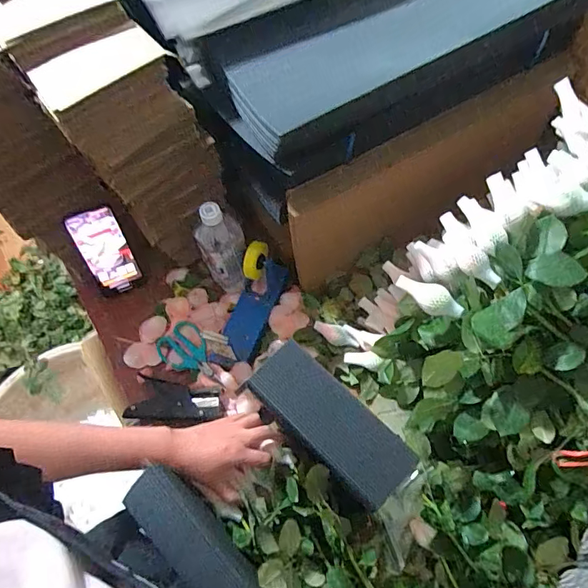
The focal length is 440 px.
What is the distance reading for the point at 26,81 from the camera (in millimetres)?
559

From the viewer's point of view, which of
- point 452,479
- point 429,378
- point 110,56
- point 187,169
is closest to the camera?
point 429,378

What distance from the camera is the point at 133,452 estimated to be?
1.761 ft

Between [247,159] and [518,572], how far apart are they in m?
0.738

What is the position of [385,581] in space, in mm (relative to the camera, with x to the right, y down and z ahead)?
(124, 390, 571)

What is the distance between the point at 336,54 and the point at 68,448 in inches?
22.66

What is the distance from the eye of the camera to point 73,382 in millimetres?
1345

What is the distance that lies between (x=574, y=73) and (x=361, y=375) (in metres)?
0.631

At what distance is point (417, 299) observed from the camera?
524mm

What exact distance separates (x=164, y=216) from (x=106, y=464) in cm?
37.8

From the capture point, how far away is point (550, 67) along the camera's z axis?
28.97 inches

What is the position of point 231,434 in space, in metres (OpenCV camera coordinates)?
(-0.085, 0.194, 0.607)

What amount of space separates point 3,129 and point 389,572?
30.14 inches

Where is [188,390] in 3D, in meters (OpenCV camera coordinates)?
(-0.169, 0.157, 0.715)

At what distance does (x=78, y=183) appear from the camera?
2.244ft

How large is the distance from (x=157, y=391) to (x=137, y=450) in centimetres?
18.4

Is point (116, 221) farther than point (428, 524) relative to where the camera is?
Yes

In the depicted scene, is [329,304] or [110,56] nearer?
[110,56]

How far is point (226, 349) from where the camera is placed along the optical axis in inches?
28.35

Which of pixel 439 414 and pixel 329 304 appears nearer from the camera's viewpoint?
pixel 439 414

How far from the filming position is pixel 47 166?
0.651m

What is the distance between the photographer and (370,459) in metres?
0.500

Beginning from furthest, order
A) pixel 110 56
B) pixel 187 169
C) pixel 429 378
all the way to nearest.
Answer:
pixel 187 169
pixel 110 56
pixel 429 378
